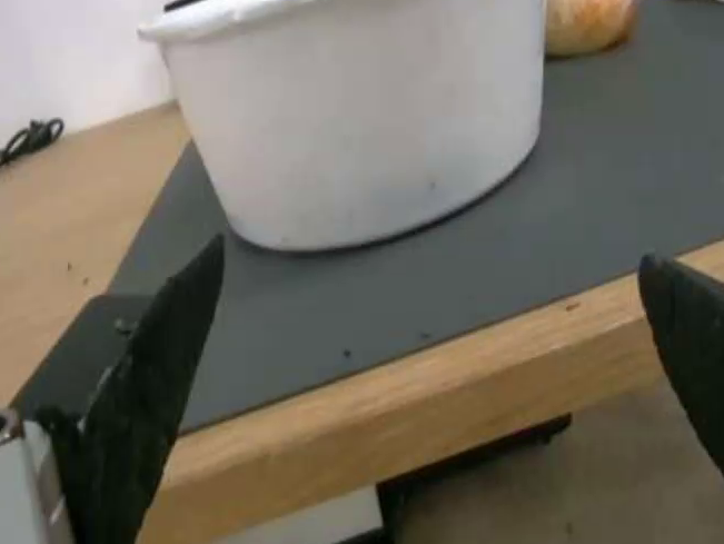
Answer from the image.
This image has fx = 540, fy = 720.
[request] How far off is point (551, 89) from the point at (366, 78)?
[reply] about 19.3 cm
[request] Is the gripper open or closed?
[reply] The gripper is open, with its two dark fingers spread wide apart.
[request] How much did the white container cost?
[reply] The photo doesn't show what the white container cost, so I can't tell.
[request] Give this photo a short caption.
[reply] White container on a grey mat
